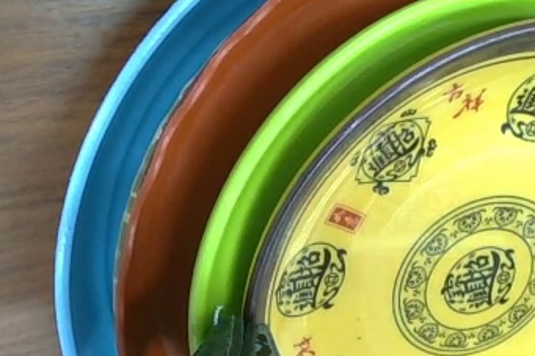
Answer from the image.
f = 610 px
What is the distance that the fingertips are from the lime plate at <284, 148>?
around 4.8cm
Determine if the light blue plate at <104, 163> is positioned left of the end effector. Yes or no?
yes
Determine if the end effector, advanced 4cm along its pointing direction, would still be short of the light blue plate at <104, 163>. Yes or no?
no
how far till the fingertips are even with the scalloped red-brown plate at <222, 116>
around 2.2cm
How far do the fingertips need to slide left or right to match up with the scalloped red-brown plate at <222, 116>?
left: 0.3cm
